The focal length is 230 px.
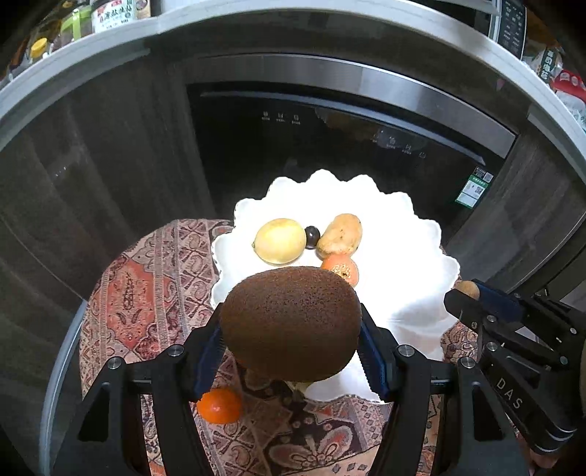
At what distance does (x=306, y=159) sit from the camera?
391 millimetres

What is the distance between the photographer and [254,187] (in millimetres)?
493

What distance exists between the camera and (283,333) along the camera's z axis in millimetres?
77

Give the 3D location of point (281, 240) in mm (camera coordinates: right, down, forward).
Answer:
(-10, -10, 252)

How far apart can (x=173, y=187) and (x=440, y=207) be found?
1.907 ft

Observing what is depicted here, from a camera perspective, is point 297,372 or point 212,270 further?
point 212,270

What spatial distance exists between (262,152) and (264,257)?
0.816 feet

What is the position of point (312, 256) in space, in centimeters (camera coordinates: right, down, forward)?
(3.0, 1.0, 29.5)

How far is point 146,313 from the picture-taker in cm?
24.5

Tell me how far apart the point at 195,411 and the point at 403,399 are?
0.766 ft

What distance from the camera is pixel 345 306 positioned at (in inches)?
3.29

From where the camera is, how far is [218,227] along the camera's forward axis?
327mm

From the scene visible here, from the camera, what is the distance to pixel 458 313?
12.1 cm

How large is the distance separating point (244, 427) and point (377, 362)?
199mm

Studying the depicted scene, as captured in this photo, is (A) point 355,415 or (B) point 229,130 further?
(B) point 229,130

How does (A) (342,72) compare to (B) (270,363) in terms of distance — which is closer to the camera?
(B) (270,363)

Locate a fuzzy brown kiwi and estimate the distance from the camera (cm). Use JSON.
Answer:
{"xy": [291, 322], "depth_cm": 7.8}

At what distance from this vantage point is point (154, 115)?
0.328m
